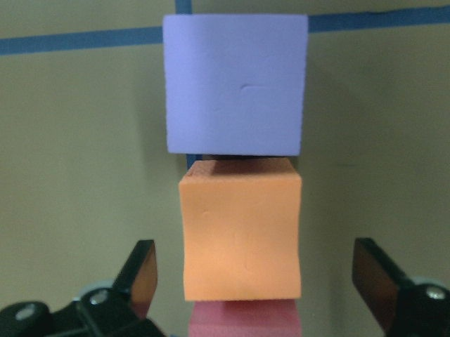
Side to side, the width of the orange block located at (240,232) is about 0.054 meters.
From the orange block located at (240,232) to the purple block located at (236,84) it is 0.068 meters.
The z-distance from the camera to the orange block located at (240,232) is 0.156 meters.
